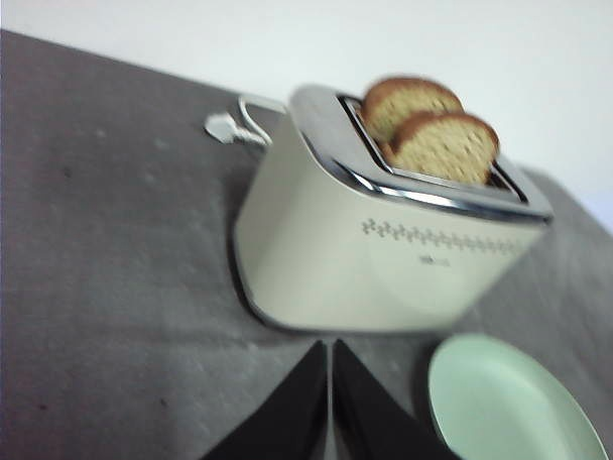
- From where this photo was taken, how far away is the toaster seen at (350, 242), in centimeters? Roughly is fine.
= 34
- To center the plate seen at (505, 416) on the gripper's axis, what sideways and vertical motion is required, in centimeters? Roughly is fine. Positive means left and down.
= (-18, 26)
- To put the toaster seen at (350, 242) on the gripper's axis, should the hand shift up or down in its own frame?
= down
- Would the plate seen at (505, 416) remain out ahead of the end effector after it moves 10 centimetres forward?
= yes
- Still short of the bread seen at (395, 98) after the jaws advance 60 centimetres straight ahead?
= no
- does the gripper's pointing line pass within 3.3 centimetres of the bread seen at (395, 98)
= no
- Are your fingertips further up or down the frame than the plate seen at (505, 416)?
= up
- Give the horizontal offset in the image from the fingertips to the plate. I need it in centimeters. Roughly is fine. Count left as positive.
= -18
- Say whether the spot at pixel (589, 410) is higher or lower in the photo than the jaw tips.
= lower
